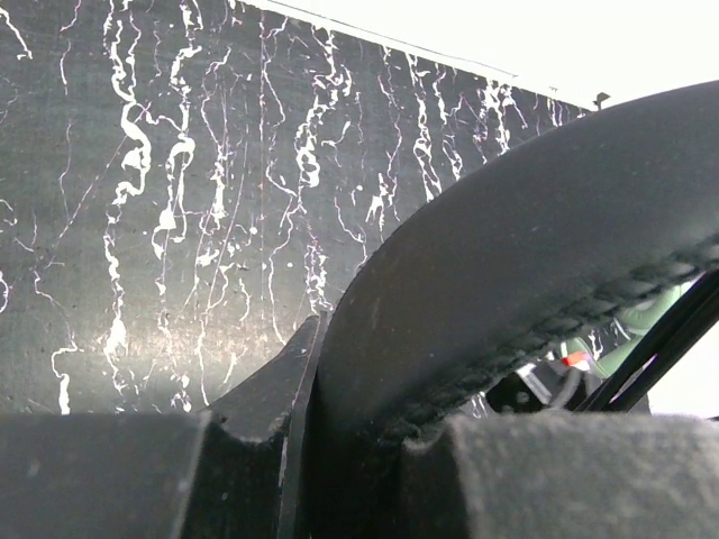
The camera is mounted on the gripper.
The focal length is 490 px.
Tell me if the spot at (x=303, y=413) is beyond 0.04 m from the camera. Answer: Yes.
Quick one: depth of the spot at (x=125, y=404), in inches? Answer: Roughly 15.2 in.
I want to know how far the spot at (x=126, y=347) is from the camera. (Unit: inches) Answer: Roughly 15.5 in.
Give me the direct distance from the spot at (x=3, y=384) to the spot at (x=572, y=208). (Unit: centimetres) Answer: Roughly 42.0 cm.
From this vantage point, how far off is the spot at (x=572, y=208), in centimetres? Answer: Roughly 6.0 cm.
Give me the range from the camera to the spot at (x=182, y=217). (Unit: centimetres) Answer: Roughly 44.0 cm.
